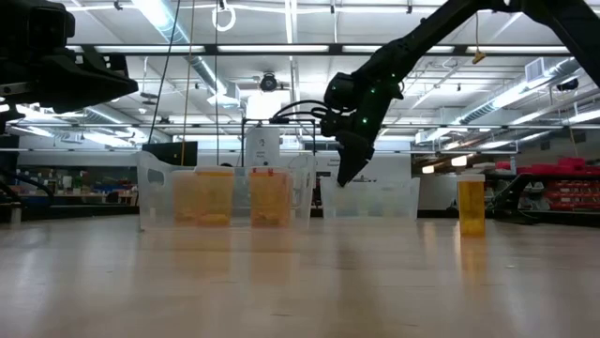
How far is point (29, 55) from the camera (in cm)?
32.2
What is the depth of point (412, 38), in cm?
56.0
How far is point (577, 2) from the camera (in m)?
0.43
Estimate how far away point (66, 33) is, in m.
0.36
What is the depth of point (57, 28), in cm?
34.5
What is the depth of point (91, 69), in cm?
35.5
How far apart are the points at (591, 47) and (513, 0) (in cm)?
16.5
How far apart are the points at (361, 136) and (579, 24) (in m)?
0.33
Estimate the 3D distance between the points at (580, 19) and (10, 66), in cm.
71.9
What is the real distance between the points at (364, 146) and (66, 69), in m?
0.41
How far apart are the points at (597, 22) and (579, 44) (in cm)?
3.3
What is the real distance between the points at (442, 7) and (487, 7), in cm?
7.6
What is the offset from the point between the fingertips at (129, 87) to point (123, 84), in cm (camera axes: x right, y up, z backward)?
-0.2, 0.2, 0.9
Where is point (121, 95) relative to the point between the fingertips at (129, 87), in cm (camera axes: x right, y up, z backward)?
-0.9, -0.9, 0.1
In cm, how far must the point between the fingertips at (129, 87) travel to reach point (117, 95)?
1.5
